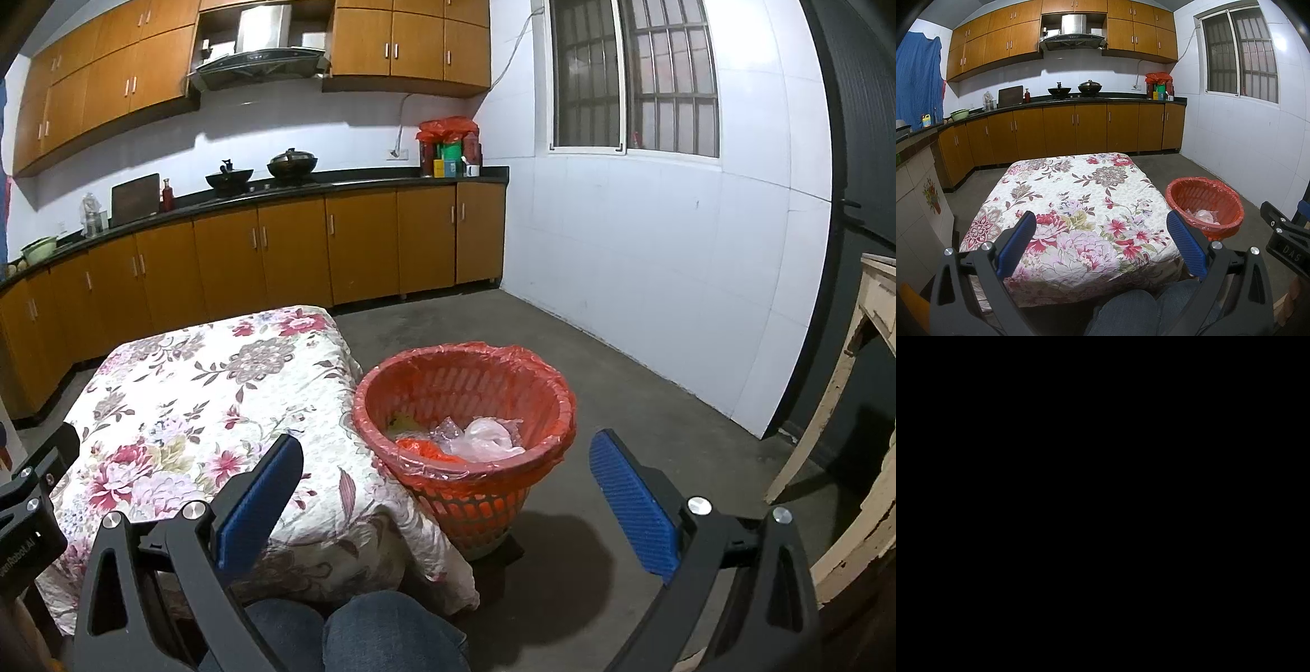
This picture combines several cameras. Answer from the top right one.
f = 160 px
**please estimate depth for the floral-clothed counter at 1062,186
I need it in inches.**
20.0 in

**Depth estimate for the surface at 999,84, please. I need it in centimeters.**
182.8 cm

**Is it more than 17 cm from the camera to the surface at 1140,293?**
yes

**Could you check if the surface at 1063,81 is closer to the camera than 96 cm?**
no

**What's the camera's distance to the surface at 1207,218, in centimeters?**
46.7 cm

